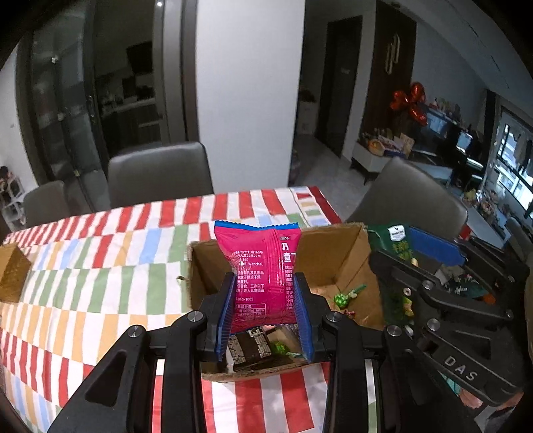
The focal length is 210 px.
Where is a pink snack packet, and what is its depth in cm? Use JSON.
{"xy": [262, 254], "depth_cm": 11.6}
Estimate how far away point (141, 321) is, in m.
0.279
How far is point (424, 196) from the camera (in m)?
0.505
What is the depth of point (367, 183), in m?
2.132
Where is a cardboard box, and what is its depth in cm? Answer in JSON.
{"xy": [332, 254], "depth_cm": 29.1}
